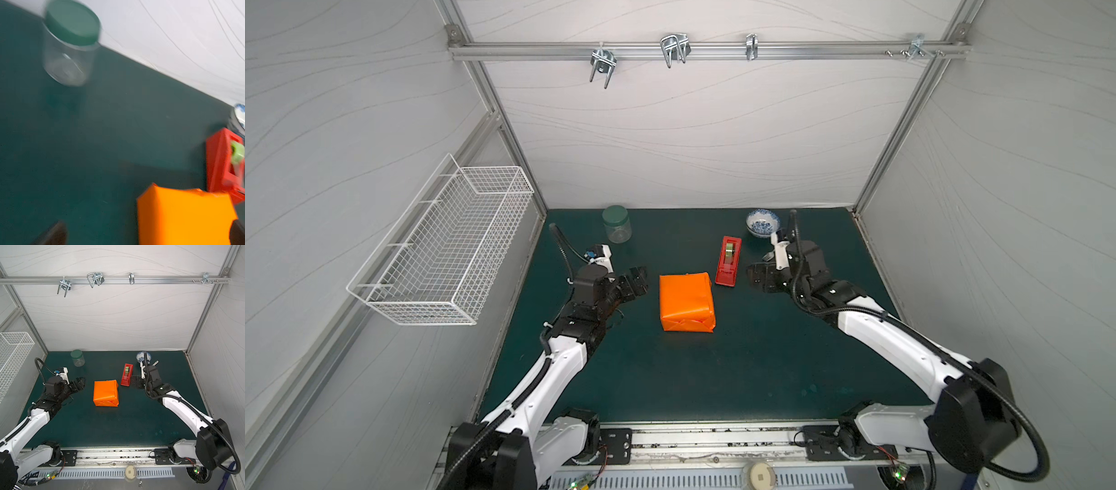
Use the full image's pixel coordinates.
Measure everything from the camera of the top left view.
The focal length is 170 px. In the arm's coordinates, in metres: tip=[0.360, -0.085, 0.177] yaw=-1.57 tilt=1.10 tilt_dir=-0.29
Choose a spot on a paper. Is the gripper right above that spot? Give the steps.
Paper: pixel (185, 238)
Spot straight below the gripper: (80, 242)
Error right in the picture ~ 0.108 m
Error up in the picture ~ 0.002 m
Picture right, in the arm's axes = (cos(yaw), sin(yaw)) = (cos(-1.57), sin(-1.57)) = (0.001, -1.000)
Picture up, in the arm's axes = (-sin(yaw), cos(yaw)) = (1.000, 0.001)
Move = error right * picture right + error up * picture up = 0.108 * (0.001, -1.000) + 0.002 * (1.000, 0.001) = (0.002, -0.108) m
Goal = tip + move = (0.360, -0.085) + (0.002, -0.108) = (0.362, -0.193) m
Length of the move = sqrt(0.002**2 + (-0.108)**2) = 0.108 m
Lined up (within 0.02 m)? 0.108 >= 0.02, so no
